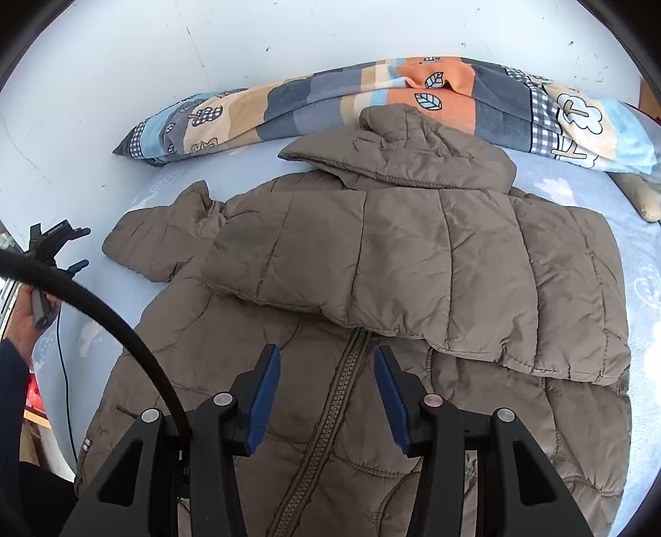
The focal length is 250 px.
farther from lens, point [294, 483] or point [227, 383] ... Point [227, 383].
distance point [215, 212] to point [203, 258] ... 9.0 centimeters.
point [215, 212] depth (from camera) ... 30.4 centimeters.
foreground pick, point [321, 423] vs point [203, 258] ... Point [321, 423].
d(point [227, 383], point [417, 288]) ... 14.1 centimeters.
